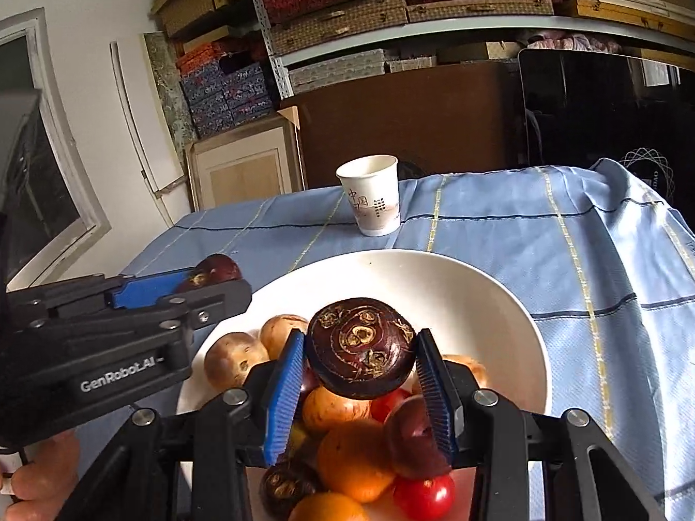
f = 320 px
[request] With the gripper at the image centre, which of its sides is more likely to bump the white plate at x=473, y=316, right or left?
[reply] Right.
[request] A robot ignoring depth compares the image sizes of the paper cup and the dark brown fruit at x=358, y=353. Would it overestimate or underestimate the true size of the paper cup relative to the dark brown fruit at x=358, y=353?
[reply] Underestimate.
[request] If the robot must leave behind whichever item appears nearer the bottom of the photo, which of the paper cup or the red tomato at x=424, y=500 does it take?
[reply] The paper cup.
